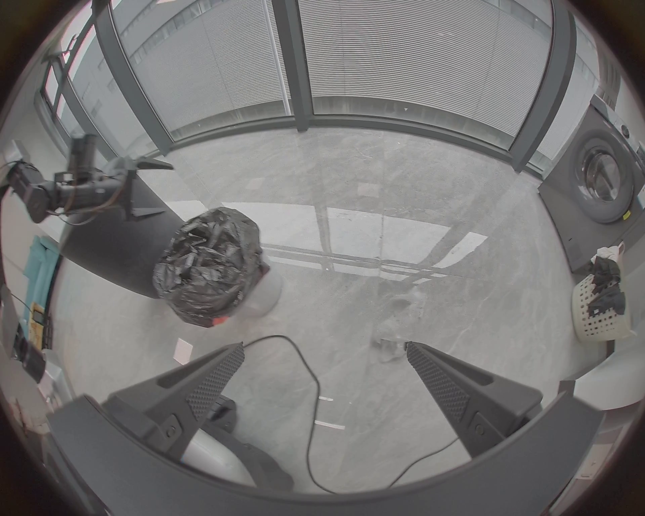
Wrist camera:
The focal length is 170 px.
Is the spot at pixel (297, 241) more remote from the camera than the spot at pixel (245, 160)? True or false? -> False
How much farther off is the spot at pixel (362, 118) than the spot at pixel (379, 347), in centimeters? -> 47.6 cm
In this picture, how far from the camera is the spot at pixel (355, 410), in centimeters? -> 35.3 cm
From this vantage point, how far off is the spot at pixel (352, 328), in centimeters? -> 44.9 cm
